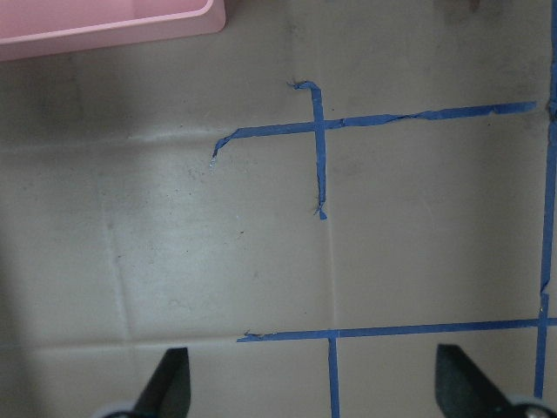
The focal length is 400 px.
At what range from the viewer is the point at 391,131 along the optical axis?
42.6cm

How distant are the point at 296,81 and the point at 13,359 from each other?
0.49m

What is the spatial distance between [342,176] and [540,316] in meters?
0.28

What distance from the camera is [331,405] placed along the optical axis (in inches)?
19.76

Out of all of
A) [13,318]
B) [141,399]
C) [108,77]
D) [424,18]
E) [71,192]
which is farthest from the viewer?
[13,318]

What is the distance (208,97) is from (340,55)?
144 millimetres

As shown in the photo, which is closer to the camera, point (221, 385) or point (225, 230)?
point (225, 230)

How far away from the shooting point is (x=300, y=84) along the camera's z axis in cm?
42.1

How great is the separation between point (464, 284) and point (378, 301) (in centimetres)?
9.8

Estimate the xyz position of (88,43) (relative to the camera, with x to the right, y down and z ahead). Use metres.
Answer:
(-0.182, -0.158, 0.384)

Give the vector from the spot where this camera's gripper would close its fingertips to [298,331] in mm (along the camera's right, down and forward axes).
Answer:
(9, 88, 322)

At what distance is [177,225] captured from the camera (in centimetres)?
46.2

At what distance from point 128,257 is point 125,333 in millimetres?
99

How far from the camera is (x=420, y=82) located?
414 mm

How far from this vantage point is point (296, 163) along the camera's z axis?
1.441 ft

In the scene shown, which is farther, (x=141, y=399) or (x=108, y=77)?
(x=108, y=77)

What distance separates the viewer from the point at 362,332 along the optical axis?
47.8cm

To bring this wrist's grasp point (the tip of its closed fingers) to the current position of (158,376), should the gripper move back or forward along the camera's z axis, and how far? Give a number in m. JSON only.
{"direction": "back", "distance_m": 0.037}

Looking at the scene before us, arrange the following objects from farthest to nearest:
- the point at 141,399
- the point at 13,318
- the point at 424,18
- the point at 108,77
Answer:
1. the point at 13,318
2. the point at 108,77
3. the point at 424,18
4. the point at 141,399

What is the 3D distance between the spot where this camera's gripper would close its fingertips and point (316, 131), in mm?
306

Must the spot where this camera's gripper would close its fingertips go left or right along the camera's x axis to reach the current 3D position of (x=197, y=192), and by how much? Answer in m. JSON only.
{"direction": "left", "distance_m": 0.104}

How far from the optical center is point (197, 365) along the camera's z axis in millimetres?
500

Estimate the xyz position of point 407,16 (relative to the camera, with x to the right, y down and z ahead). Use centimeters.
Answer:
(12.6, -19.1, 40.1)

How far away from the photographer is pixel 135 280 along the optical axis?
0.48 metres

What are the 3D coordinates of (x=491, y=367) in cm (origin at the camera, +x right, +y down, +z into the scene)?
(25.0, 18.9, 47.9)

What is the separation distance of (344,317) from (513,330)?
0.20m

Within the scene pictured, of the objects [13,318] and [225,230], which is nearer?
[225,230]
